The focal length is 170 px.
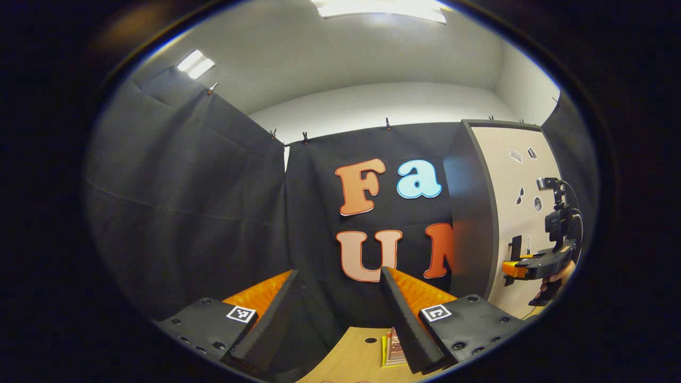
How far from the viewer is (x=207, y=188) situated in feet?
1.487

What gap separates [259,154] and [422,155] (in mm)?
839

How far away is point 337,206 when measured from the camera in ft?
2.758

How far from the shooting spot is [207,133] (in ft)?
1.463

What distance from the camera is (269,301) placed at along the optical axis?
0.089 metres

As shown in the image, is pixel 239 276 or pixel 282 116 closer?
pixel 239 276

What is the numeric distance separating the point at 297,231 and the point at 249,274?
0.363 metres

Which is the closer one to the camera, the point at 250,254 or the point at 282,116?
the point at 250,254

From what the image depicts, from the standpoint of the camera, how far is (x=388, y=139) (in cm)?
90.3

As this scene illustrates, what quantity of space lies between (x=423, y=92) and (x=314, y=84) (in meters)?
1.393

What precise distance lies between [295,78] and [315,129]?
873 millimetres

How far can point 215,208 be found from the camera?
0.481m

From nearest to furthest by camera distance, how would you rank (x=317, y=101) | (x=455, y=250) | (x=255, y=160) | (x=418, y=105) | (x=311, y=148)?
(x=455, y=250) < (x=255, y=160) < (x=311, y=148) < (x=418, y=105) < (x=317, y=101)

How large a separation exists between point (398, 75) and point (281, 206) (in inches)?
87.14

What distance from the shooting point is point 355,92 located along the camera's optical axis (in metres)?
1.801

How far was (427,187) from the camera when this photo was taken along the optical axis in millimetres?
723

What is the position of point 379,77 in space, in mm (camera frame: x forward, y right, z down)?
(1670, 522, -1676)

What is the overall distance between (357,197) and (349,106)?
1485 millimetres

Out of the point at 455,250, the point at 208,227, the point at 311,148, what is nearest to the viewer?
the point at 208,227

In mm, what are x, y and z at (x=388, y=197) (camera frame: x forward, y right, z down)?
(775, 233, 27)

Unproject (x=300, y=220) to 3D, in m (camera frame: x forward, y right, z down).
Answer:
(0.851, -0.200, 0.167)

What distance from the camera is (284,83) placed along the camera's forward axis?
1.685m

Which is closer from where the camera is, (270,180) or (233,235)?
(233,235)
